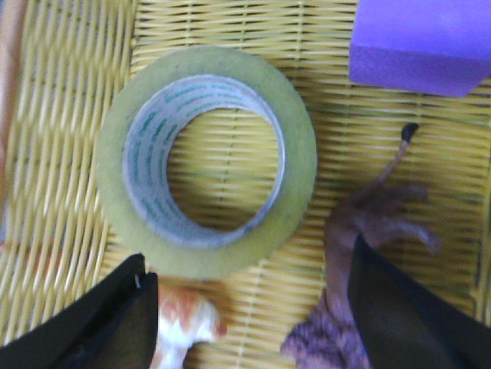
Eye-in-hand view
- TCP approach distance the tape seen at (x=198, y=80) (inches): 3.8
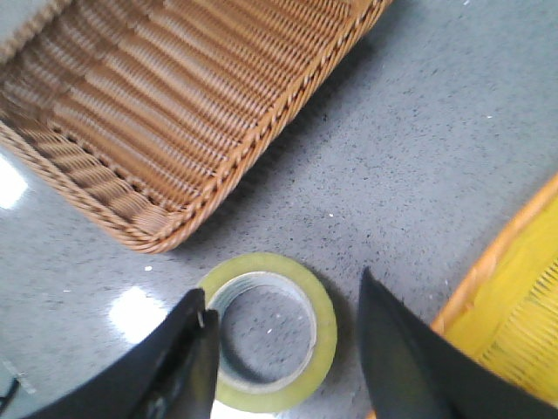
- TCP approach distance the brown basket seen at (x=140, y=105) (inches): 12.4
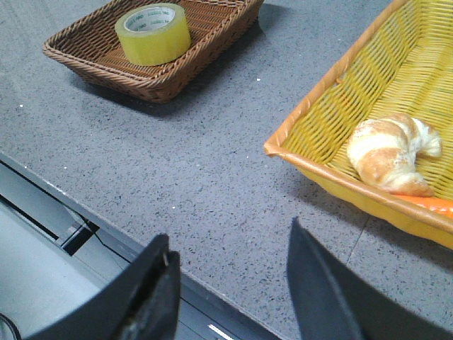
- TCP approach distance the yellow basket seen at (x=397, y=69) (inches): 15.1
